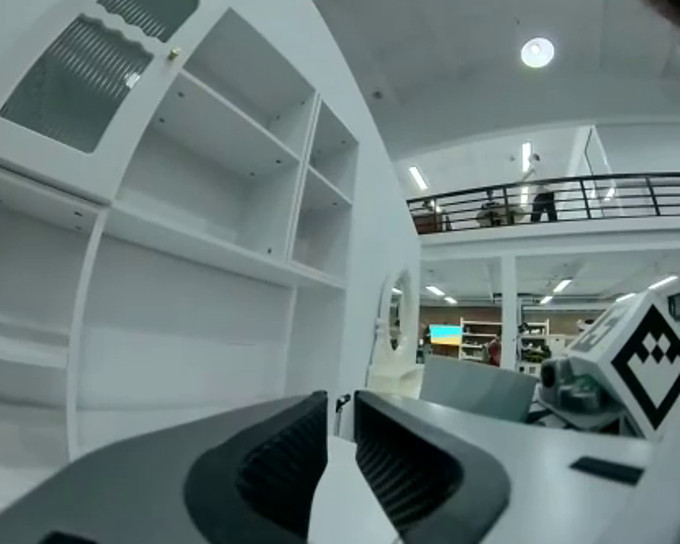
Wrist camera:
Between the spot at [372, 40] and the spot at [243, 351], the greater distance from the camera belongs to the spot at [372, 40].
The actual distance between the spot at [454, 118] and the spot at [217, 438] is close to 556 centimeters.
The distance between the lens and the spot at [454, 118] is 413 centimeters.
